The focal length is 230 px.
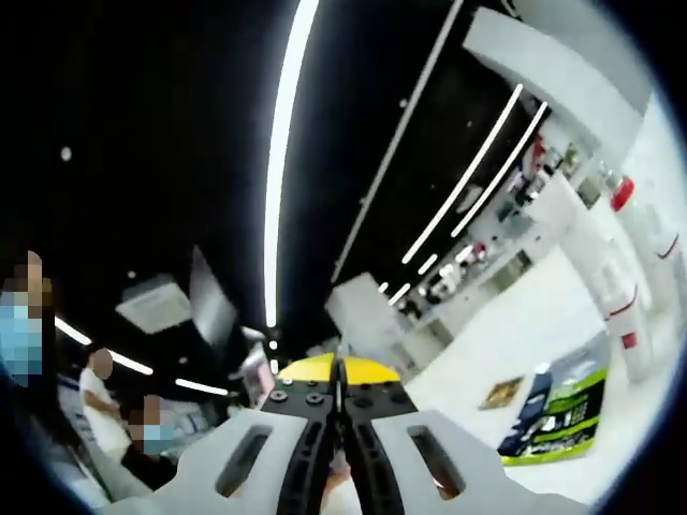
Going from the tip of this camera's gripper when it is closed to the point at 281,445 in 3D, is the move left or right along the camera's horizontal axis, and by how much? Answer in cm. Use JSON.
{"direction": "left", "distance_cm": 2.9}

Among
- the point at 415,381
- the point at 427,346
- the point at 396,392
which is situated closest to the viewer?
the point at 396,392

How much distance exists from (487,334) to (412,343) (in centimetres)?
327.8

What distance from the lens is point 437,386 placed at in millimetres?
484

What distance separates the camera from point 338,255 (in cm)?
424.7

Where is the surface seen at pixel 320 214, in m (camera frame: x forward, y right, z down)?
(3.184, -0.295, -0.614)

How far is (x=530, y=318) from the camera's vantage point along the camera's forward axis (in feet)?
1.29

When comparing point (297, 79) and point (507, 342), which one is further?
point (297, 79)

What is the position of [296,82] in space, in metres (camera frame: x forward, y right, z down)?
(1.283, -0.326, -1.288)

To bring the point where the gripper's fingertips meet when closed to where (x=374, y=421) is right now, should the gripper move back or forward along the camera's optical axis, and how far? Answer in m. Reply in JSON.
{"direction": "back", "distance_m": 0.070}

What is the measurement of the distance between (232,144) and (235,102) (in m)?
0.44

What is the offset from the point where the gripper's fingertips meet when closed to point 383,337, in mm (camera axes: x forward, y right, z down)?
(3854, 775, 1430)

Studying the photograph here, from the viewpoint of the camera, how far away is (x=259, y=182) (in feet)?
7.56

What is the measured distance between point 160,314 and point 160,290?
514mm

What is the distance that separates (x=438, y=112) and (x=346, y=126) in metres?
1.41

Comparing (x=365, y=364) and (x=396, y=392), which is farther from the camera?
(x=365, y=364)

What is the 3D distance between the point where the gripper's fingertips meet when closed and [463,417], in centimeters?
30.0

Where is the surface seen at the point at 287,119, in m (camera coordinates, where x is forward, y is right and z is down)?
(1.526, -0.427, -1.088)

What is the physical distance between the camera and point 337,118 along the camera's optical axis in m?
2.06

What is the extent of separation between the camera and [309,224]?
324.4 cm

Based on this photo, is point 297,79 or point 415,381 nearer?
point 415,381

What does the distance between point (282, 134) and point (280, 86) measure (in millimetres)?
429

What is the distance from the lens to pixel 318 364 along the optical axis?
0.10 m

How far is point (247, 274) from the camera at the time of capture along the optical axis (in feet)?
10.96

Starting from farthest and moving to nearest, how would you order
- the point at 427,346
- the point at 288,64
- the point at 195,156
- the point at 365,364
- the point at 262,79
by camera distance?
1. the point at 427,346
2. the point at 195,156
3. the point at 262,79
4. the point at 288,64
5. the point at 365,364

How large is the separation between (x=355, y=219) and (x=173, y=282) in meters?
2.75

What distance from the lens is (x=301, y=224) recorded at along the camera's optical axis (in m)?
3.15
